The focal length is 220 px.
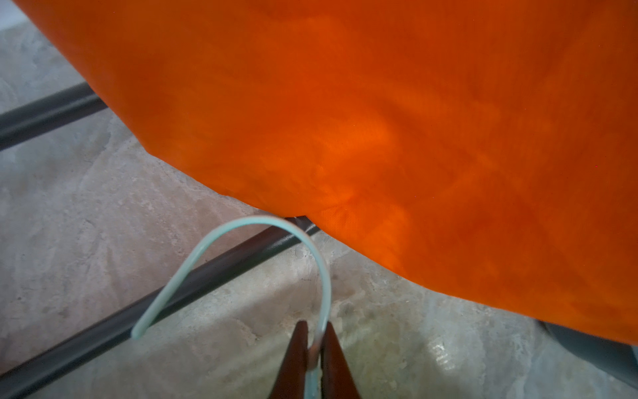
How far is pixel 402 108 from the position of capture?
72 millimetres

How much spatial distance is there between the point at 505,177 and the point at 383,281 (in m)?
0.143

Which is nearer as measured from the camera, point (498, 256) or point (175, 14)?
point (175, 14)

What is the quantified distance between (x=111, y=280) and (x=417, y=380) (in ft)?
0.838

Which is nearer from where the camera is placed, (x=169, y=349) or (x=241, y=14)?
(x=241, y=14)

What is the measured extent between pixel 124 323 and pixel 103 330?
0.042 feet

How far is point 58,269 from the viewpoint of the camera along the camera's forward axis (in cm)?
17.4

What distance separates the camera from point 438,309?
191 mm

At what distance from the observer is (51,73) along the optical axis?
7.92 inches

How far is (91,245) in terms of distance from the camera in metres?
0.179

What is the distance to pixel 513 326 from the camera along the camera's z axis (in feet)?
0.634

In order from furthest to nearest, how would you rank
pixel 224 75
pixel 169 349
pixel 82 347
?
pixel 169 349 > pixel 82 347 > pixel 224 75

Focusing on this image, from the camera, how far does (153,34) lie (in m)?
0.074

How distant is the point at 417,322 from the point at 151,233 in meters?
0.233

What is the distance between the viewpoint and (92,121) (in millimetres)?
196

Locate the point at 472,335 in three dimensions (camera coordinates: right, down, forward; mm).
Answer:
(134, 106, 190)

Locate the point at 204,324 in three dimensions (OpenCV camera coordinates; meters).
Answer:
(-0.086, 0.089, 0.175)

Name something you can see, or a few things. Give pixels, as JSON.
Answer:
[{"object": "mint wire hanger", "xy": [257, 219]}]
